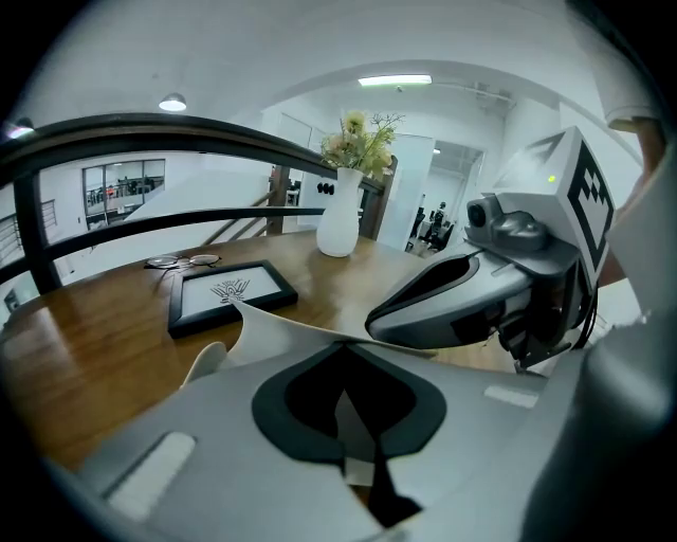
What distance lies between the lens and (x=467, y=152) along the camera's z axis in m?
2.188

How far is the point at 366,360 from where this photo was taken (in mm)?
81

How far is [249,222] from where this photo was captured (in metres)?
1.794

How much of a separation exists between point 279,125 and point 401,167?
8.507ft

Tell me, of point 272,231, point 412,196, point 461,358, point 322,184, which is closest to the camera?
point 461,358

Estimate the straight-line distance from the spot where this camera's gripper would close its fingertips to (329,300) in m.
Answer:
0.122

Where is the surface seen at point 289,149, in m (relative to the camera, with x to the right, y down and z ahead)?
(-0.159, -0.372, 0.419)

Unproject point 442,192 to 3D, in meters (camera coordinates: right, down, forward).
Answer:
(2.499, -1.843, 3.249)

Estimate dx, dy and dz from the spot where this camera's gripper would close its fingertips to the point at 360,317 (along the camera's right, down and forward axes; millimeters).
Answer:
(20, 14, 99)

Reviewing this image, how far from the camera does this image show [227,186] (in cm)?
149.4

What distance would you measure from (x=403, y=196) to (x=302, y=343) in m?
3.324

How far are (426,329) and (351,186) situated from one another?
330 mm

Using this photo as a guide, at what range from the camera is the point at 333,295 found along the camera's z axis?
240 mm

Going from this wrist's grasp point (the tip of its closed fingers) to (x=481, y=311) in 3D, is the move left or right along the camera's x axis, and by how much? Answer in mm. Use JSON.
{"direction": "right", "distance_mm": 62}

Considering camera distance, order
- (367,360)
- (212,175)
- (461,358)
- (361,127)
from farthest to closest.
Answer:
(212,175), (361,127), (461,358), (367,360)

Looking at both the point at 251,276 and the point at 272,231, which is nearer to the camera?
the point at 251,276

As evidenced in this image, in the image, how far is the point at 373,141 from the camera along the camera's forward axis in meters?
0.275

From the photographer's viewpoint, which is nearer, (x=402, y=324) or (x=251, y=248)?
(x=402, y=324)

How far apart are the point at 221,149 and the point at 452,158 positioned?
13.952 feet

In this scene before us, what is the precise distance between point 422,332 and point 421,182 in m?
3.334

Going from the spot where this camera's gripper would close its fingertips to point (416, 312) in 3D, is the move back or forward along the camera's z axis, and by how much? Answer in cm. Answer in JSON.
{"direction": "back", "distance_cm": 2.4}

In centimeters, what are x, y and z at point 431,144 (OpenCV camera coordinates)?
(167.8, -227.5, 224.4)

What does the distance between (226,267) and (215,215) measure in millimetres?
246

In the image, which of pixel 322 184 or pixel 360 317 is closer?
pixel 360 317

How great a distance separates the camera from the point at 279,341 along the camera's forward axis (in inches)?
4.71

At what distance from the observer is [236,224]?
1.655 metres

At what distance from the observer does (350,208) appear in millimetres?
349
